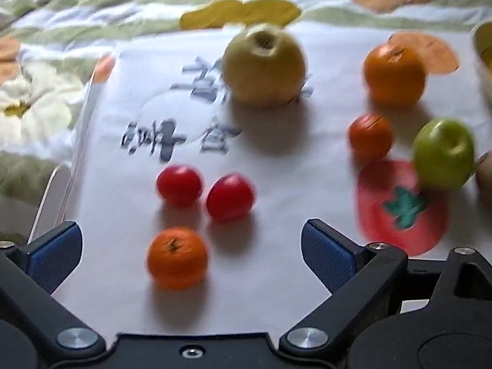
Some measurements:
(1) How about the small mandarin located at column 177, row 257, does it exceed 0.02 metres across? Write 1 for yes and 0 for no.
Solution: 1
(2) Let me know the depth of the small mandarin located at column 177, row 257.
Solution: About 222 millimetres from the camera.
